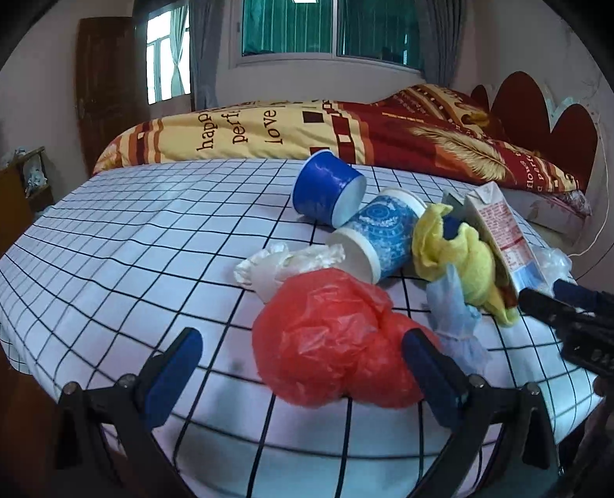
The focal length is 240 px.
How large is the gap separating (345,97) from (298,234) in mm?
1815

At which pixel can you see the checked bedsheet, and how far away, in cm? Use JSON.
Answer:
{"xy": [112, 245], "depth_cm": 23.2}

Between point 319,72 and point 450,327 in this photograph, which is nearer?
point 450,327

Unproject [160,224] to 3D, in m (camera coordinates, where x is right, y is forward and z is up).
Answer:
(-0.193, 0.271, 0.035)

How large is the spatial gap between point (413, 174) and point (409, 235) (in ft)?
1.18

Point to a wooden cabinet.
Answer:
(18, 199)

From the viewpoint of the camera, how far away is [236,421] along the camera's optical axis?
4.09 inches

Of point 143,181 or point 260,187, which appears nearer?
point 260,187

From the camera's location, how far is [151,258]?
215 mm

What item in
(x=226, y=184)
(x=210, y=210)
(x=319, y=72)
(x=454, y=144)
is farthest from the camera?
(x=319, y=72)

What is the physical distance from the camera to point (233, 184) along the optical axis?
378 mm

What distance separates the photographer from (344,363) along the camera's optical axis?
0.330 ft

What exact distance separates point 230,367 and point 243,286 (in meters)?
0.07

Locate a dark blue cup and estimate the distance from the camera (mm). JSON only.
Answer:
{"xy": [327, 187], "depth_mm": 234}

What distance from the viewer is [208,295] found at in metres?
0.18

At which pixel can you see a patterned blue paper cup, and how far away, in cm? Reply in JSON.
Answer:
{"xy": [380, 238], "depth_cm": 16.9}

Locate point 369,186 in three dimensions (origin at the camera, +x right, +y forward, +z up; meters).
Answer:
(0.107, 0.388, 0.108)

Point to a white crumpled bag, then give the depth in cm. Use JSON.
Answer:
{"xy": [283, 261], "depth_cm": 16.1}

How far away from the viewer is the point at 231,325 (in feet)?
0.53

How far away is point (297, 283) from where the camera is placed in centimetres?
12.5

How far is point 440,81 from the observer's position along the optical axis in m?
1.35

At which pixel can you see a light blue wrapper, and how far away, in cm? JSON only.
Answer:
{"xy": [451, 307], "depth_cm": 13.0}

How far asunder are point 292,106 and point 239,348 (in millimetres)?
564
